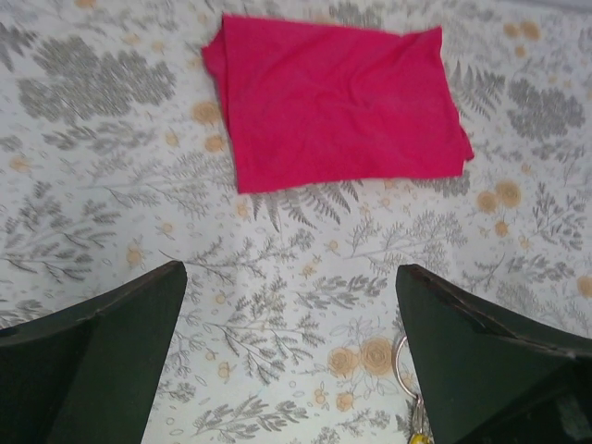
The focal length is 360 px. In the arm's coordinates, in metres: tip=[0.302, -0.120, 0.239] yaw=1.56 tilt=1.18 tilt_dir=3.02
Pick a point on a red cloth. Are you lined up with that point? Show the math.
Red cloth: pixel (327, 104)
Where the gripper would land, going straight down: (235, 309)
Error right in the picture: about 0.093 m
Error up in the picture: about 0.237 m
Picture right, in the arm's axes = (cos(yaw), sin(yaw)) = (cos(1.56), sin(1.56)) = (0.011, 1.000)
Picture up, in the arm's axes = (-sin(yaw), cos(yaw)) = (-1.000, 0.011)
Move = error right * picture right + error up * picture up = 0.093 * (0.011, 1.000) + 0.237 * (-1.000, 0.011) = (-0.236, 0.096) m
New position = tip + move = (0.302, -0.120) + (-0.236, 0.096) = (0.066, -0.024) m
Length of the move = sqrt((-0.236)^2 + 0.096^2) = 0.255 m
Lined up (within 0.02 m)? 0.255 >= 0.02, so no
